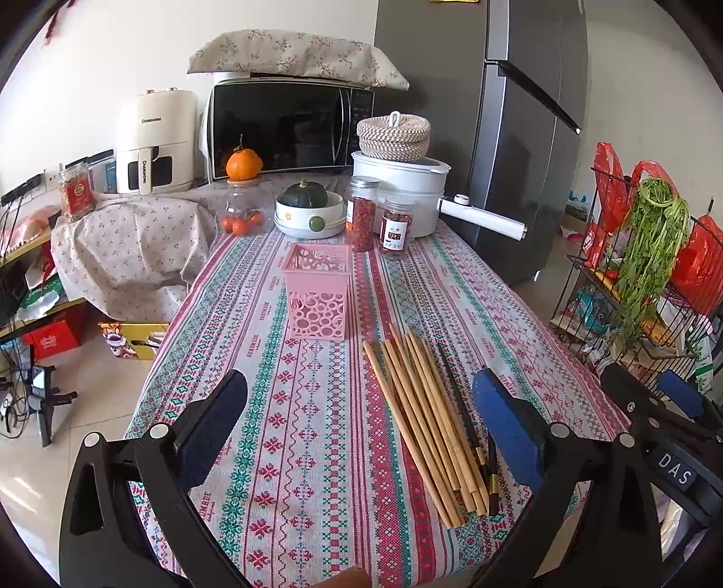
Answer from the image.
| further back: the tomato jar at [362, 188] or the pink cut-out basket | the tomato jar |
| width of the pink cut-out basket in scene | 6.9 cm |
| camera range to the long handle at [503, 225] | 53.3 cm |
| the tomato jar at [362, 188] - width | 5.4 cm |
